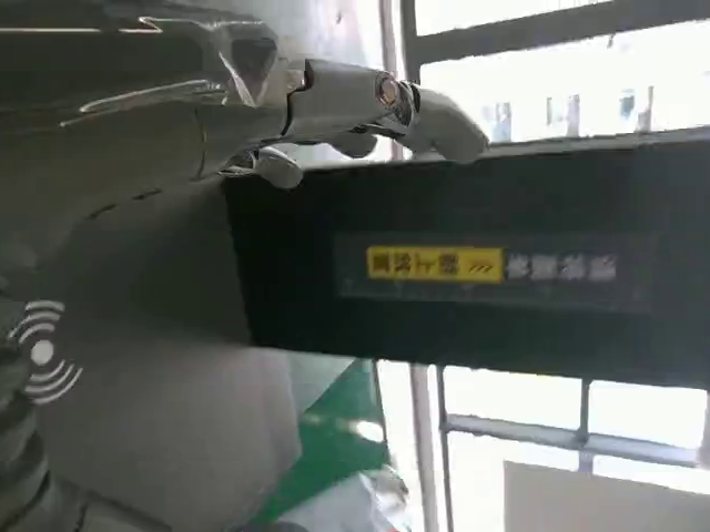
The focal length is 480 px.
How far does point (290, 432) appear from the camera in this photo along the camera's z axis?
49.4 cm

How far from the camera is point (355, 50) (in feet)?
2.22

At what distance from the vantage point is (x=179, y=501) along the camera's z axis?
34.6 centimetres

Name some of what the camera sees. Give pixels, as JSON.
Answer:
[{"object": "black post", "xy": [508, 267]}]

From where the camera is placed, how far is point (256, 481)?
438mm

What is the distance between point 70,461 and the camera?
27.0 centimetres

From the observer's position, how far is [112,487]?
29.5 cm
